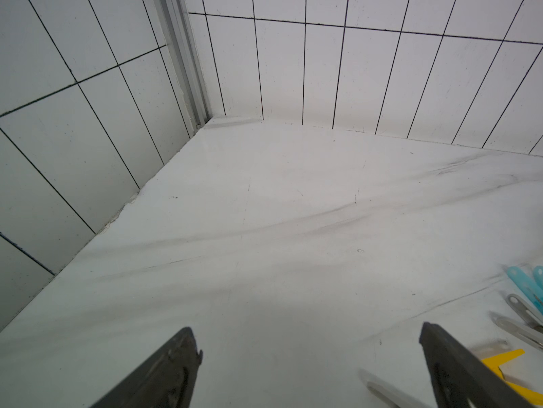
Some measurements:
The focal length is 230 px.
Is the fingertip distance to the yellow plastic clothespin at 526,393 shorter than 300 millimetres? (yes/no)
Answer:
Yes
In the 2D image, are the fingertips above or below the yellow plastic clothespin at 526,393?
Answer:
Above
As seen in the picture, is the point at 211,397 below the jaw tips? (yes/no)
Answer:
Yes
